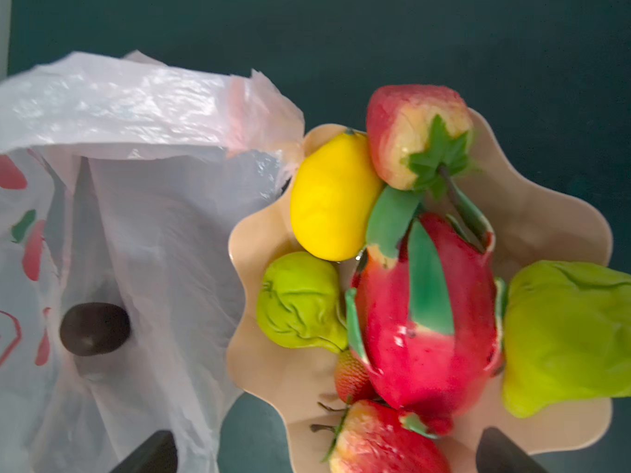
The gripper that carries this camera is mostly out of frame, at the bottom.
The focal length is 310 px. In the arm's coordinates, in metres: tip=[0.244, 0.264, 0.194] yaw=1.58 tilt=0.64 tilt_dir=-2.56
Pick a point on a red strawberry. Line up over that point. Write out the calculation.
Red strawberry: pixel (350, 374)
Going straight down, the gripper lands at: (380, 373)
Error right in the image: about -0.031 m
Error up in the image: about -0.012 m
Image right, in the arm's axes = (cos(yaw), sin(yaw)) = (cos(1.58), sin(1.58)) = (-0.009, 1.000)
Image up, in the arm's axes = (-sin(yaw), cos(yaw)) = (-1.000, -0.009)
Move = error right * image right + error up * image up = -0.031 * (-0.009, 1.000) + (-0.012) * (-1.000, -0.009) = (0.012, -0.031) m
Target = tip + move = (0.244, 0.264) + (0.012, -0.031) = (0.256, 0.233) m
Length of the move = sqrt(0.012^2 + (-0.031)^2) = 0.033 m
Lined up before moving (within 0.02 m)? 0.033 >= 0.02, so no
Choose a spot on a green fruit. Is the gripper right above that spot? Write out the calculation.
Green fruit: pixel (588, 333)
Going straight down, the gripper lands at: (380, 373)
Error right in the image: about 0.090 m
Error up in the image: about 0.028 m
Image right, in the arm's axes = (cos(yaw), sin(yaw)) = (cos(1.58), sin(1.58)) = (-0.009, 1.000)
Image up, in the arm's axes = (-sin(yaw), cos(yaw)) = (-1.000, -0.009)
Move = error right * image right + error up * image up = 0.090 * (-0.009, 1.000) + 0.028 * (-1.000, -0.009) = (-0.029, 0.090) m
Target = tip + move = (0.244, 0.264) + (-0.029, 0.090) = (0.215, 0.354) m
Length of the move = sqrt((-0.029)^2 + 0.090^2) = 0.095 m
Lined up (within 0.02 m)? 0.095 >= 0.02, so no
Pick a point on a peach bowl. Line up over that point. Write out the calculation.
Peach bowl: pixel (545, 223)
Going straight down, the gripper lands at: (380, 373)
Error right in the image: about 0.092 m
Error up in the image: about 0.082 m
Image right, in the arm's axes = (cos(yaw), sin(yaw)) = (cos(1.58), sin(1.58)) = (-0.009, 1.000)
Image up, in the arm's axes = (-sin(yaw), cos(yaw)) = (-1.000, -0.009)
Move = error right * image right + error up * image up = 0.092 * (-0.009, 1.000) + 0.082 * (-1.000, -0.009) = (-0.083, 0.091) m
Target = tip + move = (0.244, 0.264) + (-0.083, 0.091) = (0.161, 0.355) m
Length of the move = sqrt((-0.083)^2 + 0.091^2) = 0.123 m
Lined up before moving (within 0.02 m)? 0.123 >= 0.02, so no
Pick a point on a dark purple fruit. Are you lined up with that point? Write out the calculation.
Dark purple fruit: pixel (96, 329)
Going straight down, the gripper lands at: (380, 373)
Error right in the image: about -0.312 m
Error up in the image: about 0.008 m
Image right, in the arm's axes = (cos(yaw), sin(yaw)) = (cos(1.58), sin(1.58)) = (-0.009, 1.000)
Image up, in the arm's axes = (-sin(yaw), cos(yaw)) = (-1.000, -0.009)
Move = error right * image right + error up * image up = -0.312 * (-0.009, 1.000) + 0.008 * (-1.000, -0.009) = (-0.005, -0.312) m
Target = tip + move = (0.244, 0.264) + (-0.005, -0.312) = (0.239, -0.048) m
Length of the move = sqrt((-0.005)^2 + (-0.312)^2) = 0.312 m
Lined up (within 0.02 m)? 0.312 >= 0.02, so no
